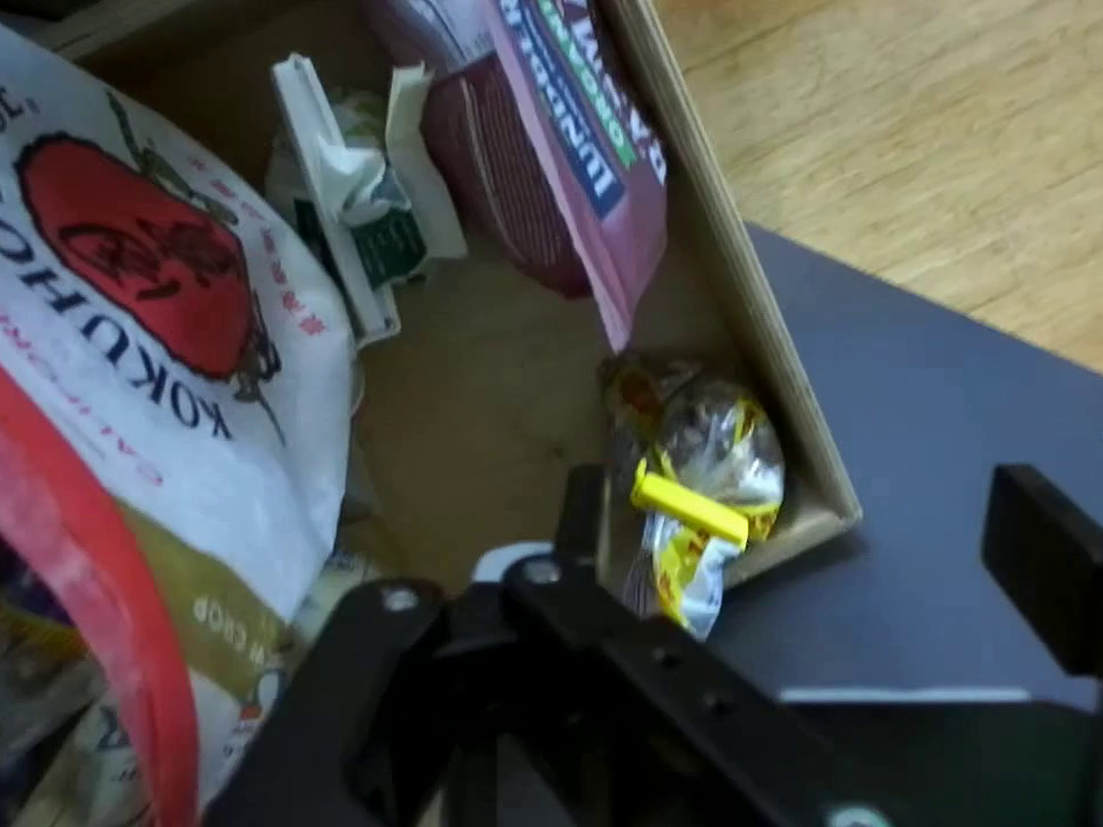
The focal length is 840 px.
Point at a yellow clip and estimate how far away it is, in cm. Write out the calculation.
Position in the image: (691, 507)
Edges: (634, 482), (748, 530)
Apparent size = sqrt((748 - 634)^2 + (530 - 482)^2) = 124 px
Actual size ≈ 5.5 cm
Distance from the camera = focal length * actual size / apparent size = 840 * 5.5 / 124 = 37.3 cm
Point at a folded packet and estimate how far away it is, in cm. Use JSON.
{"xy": [390, 245], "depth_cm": 30.7}
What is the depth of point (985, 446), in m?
0.458
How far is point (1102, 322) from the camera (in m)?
1.465
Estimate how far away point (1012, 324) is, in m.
1.445
